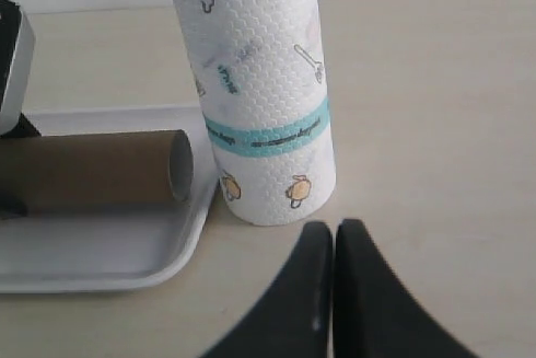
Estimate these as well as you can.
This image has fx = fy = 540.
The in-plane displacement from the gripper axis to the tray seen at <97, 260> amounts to 0.153 meters to the left and 0.139 meters down.
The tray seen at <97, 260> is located 0.287 meters from the end effector's fingertips.
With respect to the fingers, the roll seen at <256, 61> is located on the left.
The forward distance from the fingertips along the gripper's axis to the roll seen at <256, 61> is 0.187 meters.
